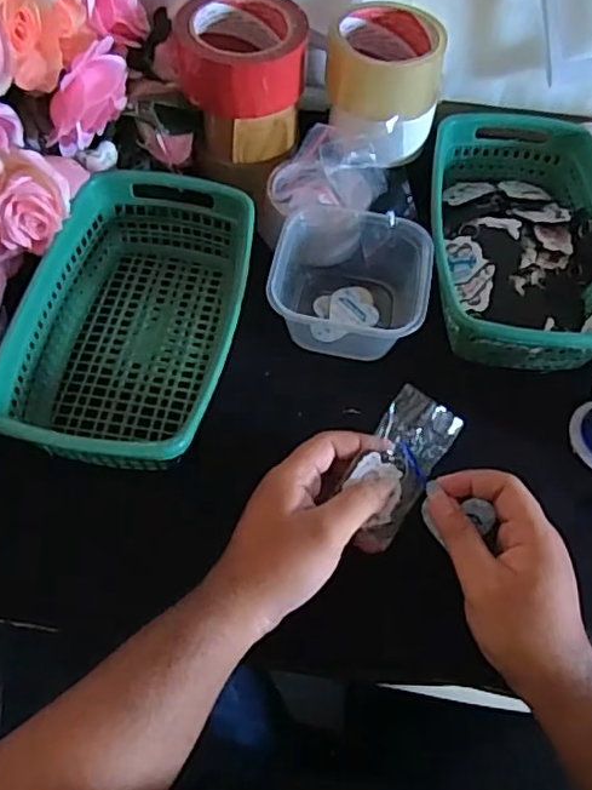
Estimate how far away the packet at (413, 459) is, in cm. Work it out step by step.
Edge pixels: (444, 405), (356, 543)
Actual span ≈ 10.6 cm
Span in the image = √((444 - 356)² + (543 - 405)²) = 164 px
Focal length ≈ 680 px
Distance from the camera = focal length · actual span / span in the image = 680 · 10.6 / 164 = 44.0 cm
